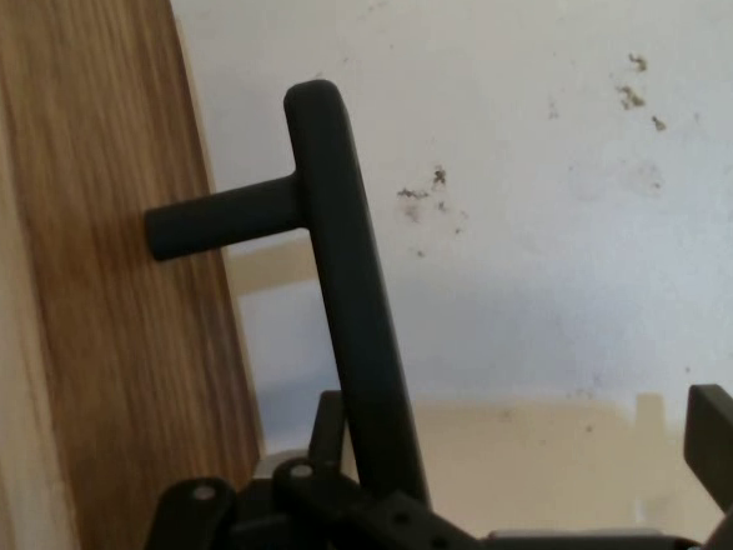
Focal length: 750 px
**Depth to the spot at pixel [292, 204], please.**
Around 18.7 cm.

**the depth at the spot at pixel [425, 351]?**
Its depth is about 24.5 cm.

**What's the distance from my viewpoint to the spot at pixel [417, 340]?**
24.6 cm or so.

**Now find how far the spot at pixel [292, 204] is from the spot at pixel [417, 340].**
About 7.9 cm apart.

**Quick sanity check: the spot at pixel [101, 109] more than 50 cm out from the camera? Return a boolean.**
False

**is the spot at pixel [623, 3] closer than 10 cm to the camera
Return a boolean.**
False

